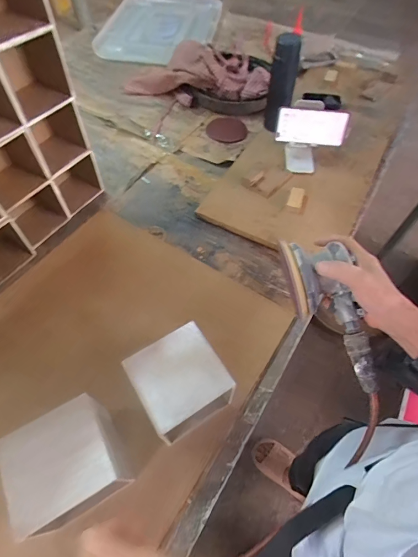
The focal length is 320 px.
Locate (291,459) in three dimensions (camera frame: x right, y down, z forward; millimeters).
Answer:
(295, 643, 1147)

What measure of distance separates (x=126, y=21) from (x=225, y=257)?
1257 millimetres

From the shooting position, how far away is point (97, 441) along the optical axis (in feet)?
1.24

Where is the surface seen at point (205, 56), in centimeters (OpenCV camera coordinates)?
(-0.9, -62.7, 91.3)

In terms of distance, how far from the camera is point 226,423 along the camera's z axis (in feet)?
1.63

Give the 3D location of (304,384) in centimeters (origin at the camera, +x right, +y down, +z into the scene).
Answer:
(39.1, 43.2, 132.2)

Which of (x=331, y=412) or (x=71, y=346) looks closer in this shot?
(x=71, y=346)

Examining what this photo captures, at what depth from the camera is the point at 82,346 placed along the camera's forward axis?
571 mm

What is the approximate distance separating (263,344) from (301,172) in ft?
1.58

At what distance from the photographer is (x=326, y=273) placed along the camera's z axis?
41.2 cm

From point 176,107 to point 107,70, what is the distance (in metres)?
0.30

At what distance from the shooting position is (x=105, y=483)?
1.178 feet

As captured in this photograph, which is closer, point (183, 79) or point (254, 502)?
point (183, 79)

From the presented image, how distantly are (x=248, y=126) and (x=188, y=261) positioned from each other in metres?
0.53

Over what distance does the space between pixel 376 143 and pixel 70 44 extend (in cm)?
112.3

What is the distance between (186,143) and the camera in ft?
2.88

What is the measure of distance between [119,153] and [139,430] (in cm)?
68.4

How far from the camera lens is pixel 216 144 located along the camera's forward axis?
34.82 inches

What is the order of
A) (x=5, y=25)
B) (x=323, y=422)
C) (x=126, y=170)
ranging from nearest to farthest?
(x=5, y=25) → (x=126, y=170) → (x=323, y=422)

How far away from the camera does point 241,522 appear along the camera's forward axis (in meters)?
1.03

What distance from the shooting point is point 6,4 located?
51.8cm

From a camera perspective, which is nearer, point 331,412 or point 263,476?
point 263,476

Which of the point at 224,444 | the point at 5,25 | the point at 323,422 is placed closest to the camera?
the point at 224,444
